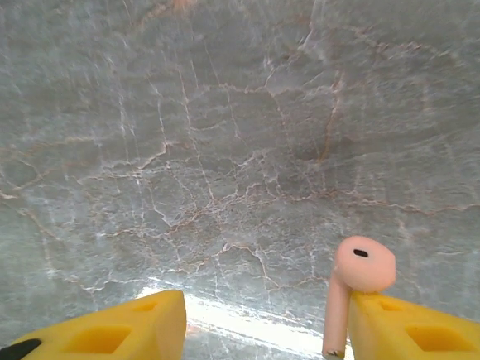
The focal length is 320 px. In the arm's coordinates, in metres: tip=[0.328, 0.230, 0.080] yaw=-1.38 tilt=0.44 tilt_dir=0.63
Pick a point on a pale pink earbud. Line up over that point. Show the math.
Pale pink earbud: at (364, 263)
Where the gripper would land: (292, 248)
Offset right in the picture ≈ 0.026 m
Offset up in the picture ≈ 0.014 m (measured parallel to the ground, though from here the point appears below the landing spot)
Picture right, in the arm's axes = (cos(yaw), sin(yaw)) = (cos(-1.38), sin(-1.38)) = (0.190, -0.982)
Picture up, in the arm's axes = (-sin(yaw), cos(yaw)) = (0.982, 0.190)
Move = offset right · picture right + offset up · picture up = 0.026 · (0.190, -0.982) + 0.014 · (0.982, 0.190) = (0.019, -0.023) m
Goal = tip + move = (0.328, 0.230) + (0.019, -0.023) = (0.347, 0.207) m
Length of the move = √(0.019² + (-0.023)²) = 0.030 m
Lined up before the move (within 0.02 m)? 0.030 ≥ 0.02, so no
